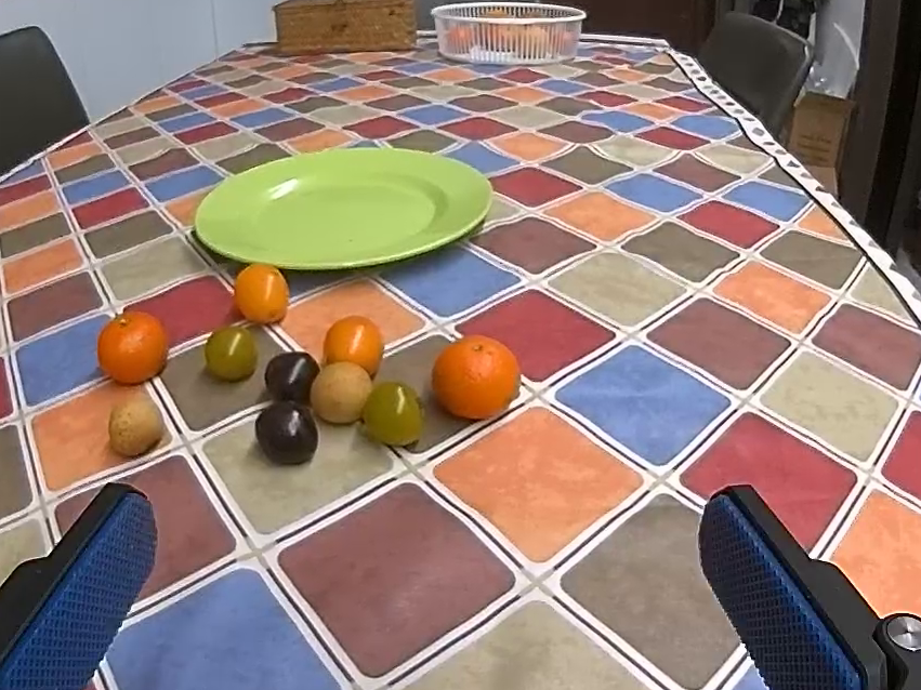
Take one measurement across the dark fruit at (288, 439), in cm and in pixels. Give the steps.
True size ≈ 2.8 cm
Edge pixels: (276, 402), (297, 464)
Apparent size = √((297 − 276)² + (464 − 402)²) = 65 px
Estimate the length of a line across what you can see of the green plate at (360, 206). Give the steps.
True size ≈ 21.9 cm
Edge pixels: (194, 220), (492, 196)
Apparent size = √((492 − 194)² + (220 − 196)²) = 299 px
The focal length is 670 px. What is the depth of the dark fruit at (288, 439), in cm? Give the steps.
Distance from the camera = focal length × true size / apparent size = 670 × 2.8 / 65 = 28.9 cm
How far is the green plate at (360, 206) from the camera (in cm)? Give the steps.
Distance from the camera = focal length × true size / apparent size = 670 × 21.9 / 299 = 49.1 cm
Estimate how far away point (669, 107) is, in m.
0.781
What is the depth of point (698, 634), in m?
0.198
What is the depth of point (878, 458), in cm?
26.1
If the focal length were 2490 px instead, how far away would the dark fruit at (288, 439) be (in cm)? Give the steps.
Distance from the camera = focal length × true size / apparent size = 2490 × 2.8 / 65 = 107.3 cm
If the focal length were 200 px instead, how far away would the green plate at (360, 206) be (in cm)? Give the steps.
Distance from the camera = focal length × true size / apparent size = 200 × 21.9 / 299 = 14.6 cm
